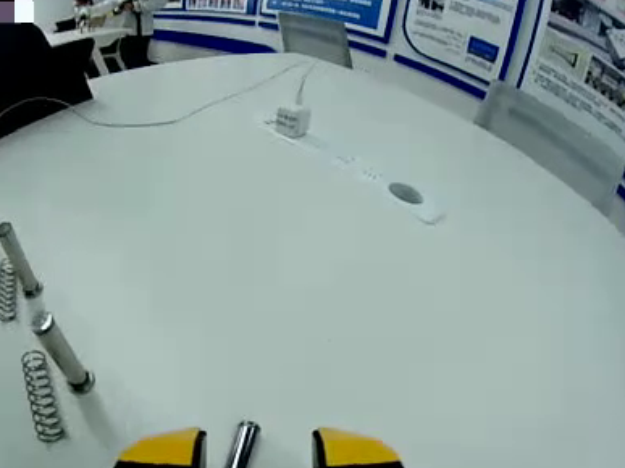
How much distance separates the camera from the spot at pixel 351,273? It's 25.1 cm away.
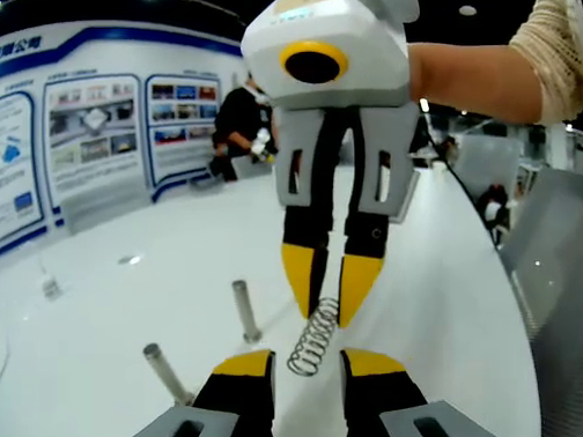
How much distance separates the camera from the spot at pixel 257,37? It's 7.8 cm away.
